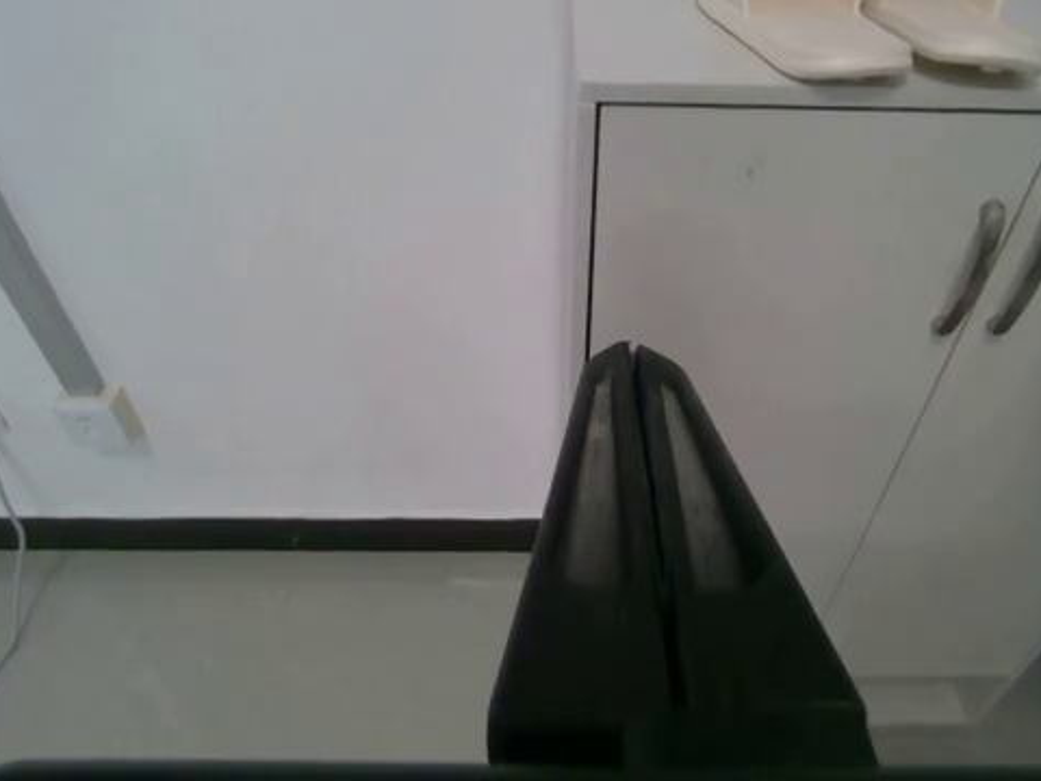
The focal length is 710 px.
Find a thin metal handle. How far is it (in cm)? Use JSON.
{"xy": [994, 209], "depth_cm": 32.7}
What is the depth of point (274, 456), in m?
0.731
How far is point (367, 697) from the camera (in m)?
0.714
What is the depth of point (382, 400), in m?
0.686
